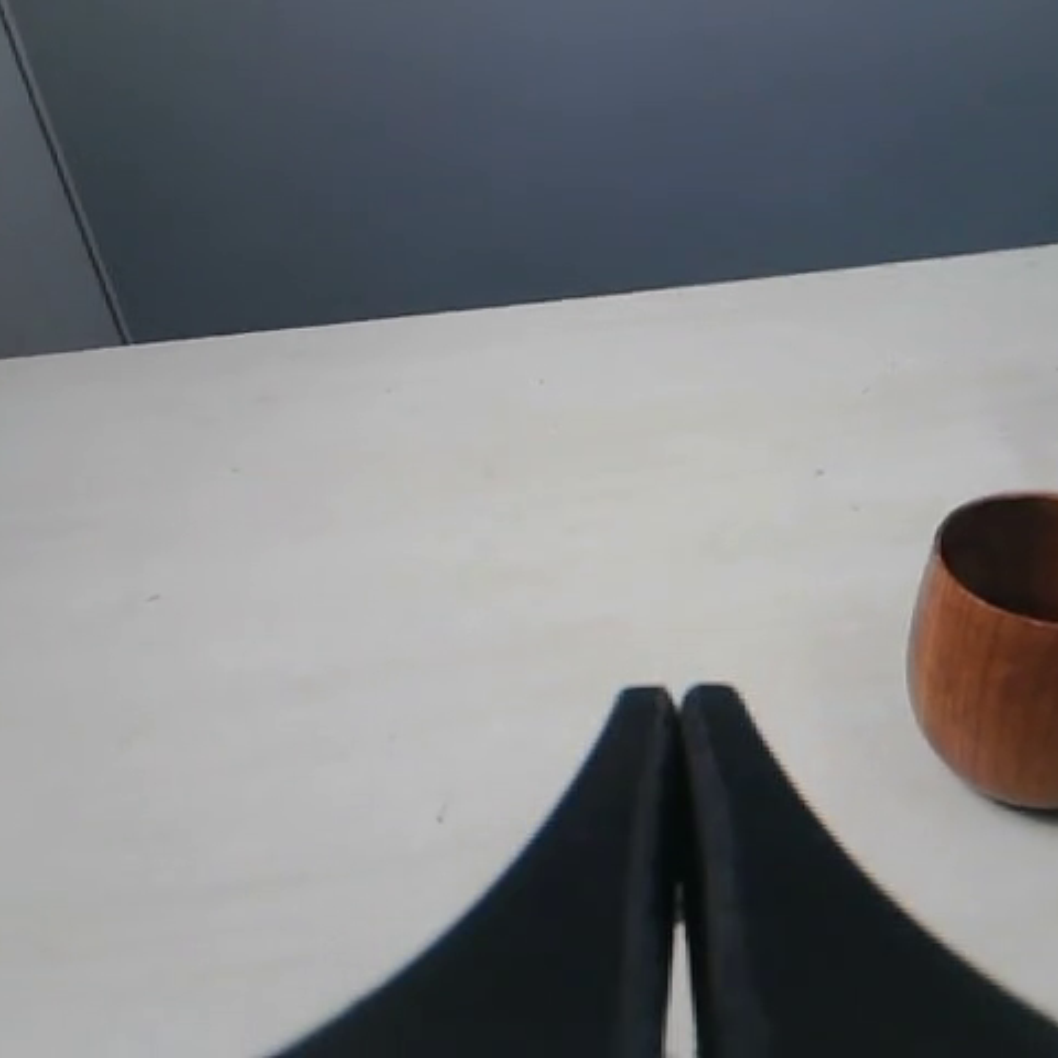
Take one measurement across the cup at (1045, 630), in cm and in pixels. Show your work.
Real span: about 9.2 cm
Edge pixels: (1045, 494), (1045, 807)
Span in the image = 807 - 494 = 313 px
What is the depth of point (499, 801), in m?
0.344
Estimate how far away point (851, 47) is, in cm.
87.8
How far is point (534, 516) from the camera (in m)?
0.481
